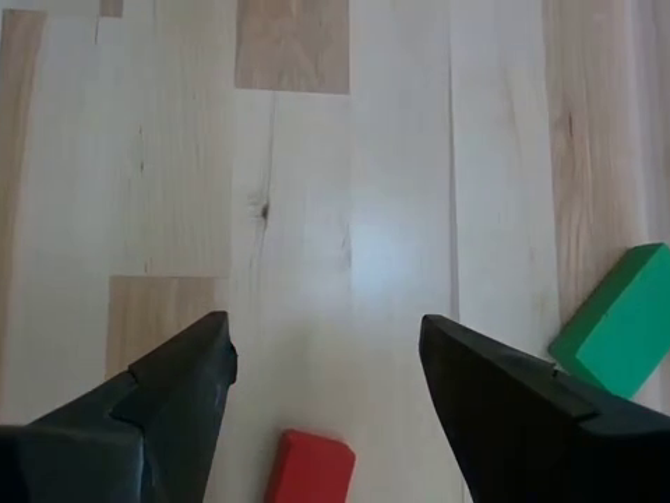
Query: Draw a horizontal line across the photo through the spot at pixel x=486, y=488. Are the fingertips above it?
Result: yes
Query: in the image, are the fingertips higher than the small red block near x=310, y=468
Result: yes
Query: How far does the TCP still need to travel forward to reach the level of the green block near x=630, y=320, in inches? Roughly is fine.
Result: about 2 in
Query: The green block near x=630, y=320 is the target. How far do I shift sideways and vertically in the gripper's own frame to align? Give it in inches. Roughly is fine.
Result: 5 in right, 1 in down
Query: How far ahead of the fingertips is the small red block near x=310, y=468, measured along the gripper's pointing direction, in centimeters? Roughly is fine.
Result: about 2 cm
